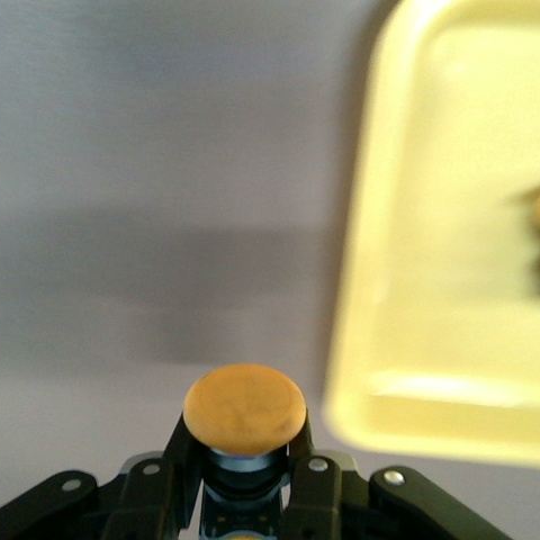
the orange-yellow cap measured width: 1.5 in
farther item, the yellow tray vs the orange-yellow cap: the yellow tray
